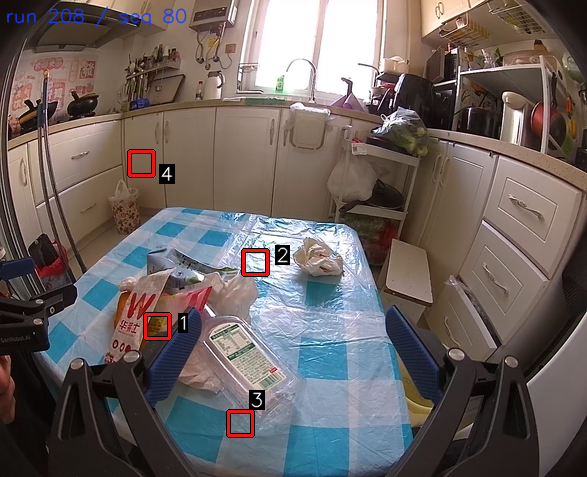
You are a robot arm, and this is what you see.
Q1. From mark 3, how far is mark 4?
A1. 158.8 centimetres.

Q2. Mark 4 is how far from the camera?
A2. 119.0 centimetres.

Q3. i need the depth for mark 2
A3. 38.3 centimetres.

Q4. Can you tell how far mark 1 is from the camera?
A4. 18.3 centimetres.

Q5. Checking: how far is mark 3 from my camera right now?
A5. 15.4 centimetres.

